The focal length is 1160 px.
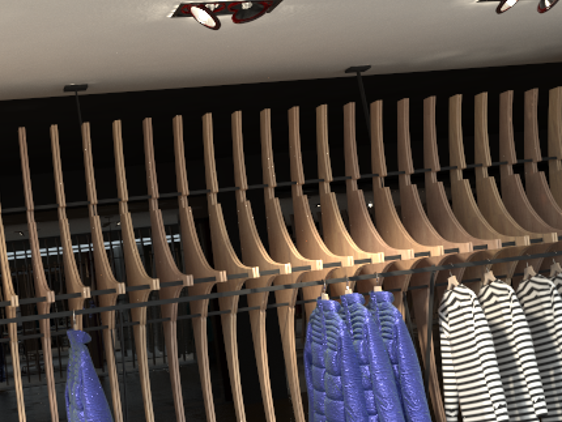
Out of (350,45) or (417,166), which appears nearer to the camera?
(350,45)

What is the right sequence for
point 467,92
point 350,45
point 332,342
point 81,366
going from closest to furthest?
point 81,366
point 332,342
point 350,45
point 467,92

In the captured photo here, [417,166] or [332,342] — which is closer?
[332,342]

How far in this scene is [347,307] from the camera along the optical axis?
6498 millimetres

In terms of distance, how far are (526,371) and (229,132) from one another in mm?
5574

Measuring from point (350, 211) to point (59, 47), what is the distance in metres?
2.30

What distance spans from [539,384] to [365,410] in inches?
38.5

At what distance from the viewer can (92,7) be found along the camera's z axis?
17.0ft

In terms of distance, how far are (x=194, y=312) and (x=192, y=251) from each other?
1.35ft

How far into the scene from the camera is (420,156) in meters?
14.4

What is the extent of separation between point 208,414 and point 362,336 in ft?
4.08

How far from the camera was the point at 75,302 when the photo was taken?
6.55 m

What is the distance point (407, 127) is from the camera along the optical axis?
291 inches

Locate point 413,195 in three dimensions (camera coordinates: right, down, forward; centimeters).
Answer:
(84, -10, 735)

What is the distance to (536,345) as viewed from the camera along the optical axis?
682 cm

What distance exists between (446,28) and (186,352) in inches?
314

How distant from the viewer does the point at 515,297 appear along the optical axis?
649cm

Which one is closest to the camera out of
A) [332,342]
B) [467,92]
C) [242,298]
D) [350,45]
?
[332,342]

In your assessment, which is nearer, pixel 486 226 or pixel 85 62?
pixel 85 62

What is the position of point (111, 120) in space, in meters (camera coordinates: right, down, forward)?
(-1.39, -0.74, 9.64)

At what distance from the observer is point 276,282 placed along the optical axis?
7248 mm

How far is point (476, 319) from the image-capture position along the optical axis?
640 cm

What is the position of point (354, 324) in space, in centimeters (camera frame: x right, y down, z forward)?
(41, 63, 637)
